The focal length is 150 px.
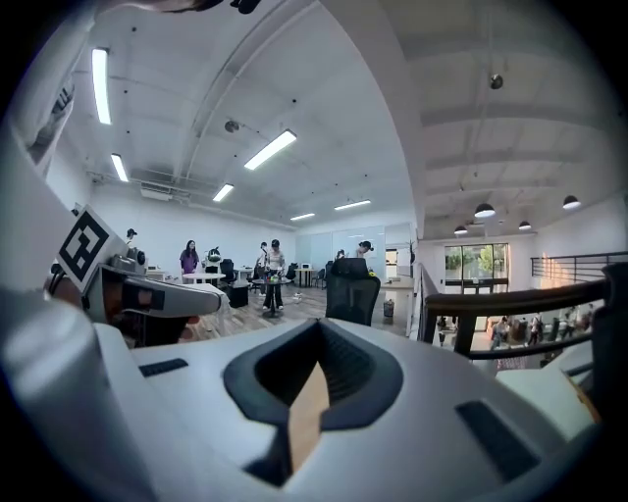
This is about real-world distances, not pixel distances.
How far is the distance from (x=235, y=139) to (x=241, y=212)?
115.72 inches

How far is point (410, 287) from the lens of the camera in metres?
1.806

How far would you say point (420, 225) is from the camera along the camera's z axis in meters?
3.756

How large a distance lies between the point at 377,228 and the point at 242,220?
16.688 ft

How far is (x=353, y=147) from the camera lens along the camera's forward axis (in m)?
2.938

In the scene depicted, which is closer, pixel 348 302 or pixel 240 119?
pixel 348 302

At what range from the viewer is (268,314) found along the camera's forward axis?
2.818 m

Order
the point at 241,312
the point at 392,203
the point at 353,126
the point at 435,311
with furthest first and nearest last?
1. the point at 392,203
2. the point at 241,312
3. the point at 353,126
4. the point at 435,311

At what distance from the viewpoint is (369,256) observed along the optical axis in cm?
510.3

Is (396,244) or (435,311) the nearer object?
(435,311)

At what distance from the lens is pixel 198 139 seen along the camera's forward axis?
2.000 meters

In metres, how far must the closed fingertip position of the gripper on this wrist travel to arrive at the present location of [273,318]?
3.002

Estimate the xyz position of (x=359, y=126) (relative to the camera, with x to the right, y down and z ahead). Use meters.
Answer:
(0.786, -2.328, 2.349)

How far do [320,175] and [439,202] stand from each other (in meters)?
4.298

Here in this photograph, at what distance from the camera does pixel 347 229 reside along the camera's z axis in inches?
218.47

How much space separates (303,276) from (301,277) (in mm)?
100

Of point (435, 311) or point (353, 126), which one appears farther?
point (353, 126)

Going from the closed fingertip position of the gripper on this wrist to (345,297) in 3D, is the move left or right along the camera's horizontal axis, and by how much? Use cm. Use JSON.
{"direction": "right", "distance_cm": 24.8}

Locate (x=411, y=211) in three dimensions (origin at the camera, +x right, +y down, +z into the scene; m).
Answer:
(3.147, -1.196, 4.470)

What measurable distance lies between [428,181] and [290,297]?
5423 millimetres

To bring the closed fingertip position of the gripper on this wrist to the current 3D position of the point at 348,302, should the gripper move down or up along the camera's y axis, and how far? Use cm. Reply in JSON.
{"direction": "down", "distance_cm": 45.0}

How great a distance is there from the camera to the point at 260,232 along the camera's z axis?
5.820 m

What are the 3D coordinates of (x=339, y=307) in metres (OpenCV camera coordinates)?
(0.181, 0.559, 1.281)

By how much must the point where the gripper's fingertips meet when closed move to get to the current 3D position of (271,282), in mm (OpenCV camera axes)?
(-901, 642, 2565)

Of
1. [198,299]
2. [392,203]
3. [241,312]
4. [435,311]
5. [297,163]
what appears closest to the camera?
[198,299]

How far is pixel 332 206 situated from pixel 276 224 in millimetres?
2454

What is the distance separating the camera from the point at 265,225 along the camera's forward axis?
19.622 ft
